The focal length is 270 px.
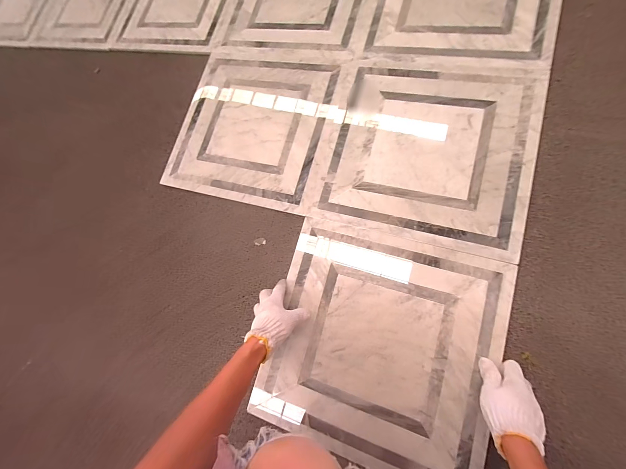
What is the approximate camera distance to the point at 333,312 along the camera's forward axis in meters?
0.515

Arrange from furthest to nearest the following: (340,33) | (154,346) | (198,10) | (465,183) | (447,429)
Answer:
1. (198,10)
2. (340,33)
3. (154,346)
4. (465,183)
5. (447,429)

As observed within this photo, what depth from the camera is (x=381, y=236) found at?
1.728 ft

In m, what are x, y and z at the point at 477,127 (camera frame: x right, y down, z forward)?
(0.330, -0.216, 0.534)

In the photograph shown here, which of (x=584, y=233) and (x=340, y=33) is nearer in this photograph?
(x=584, y=233)

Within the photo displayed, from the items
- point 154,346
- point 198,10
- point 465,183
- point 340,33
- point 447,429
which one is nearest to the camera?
point 447,429

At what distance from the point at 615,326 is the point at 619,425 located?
0.466 ft

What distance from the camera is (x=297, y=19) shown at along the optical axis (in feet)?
2.316

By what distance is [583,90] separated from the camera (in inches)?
20.24

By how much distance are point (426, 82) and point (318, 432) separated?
0.736 m

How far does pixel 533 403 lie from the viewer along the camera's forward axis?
0.381 metres

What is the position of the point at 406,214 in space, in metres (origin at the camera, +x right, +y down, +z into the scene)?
(0.185, -0.040, 0.525)

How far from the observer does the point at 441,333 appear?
46.9cm

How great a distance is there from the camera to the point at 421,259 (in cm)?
50.4

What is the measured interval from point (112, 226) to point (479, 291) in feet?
2.832

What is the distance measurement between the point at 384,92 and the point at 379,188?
23.2 centimetres

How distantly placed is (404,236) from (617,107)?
0.461 m

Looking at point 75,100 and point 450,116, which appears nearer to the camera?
point 450,116

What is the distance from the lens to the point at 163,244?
2.131ft

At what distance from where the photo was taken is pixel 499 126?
1.728 ft

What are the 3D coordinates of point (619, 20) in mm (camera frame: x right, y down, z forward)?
(603, -421, 522)

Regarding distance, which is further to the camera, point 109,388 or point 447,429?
point 109,388

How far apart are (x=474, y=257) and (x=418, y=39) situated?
1.682 ft
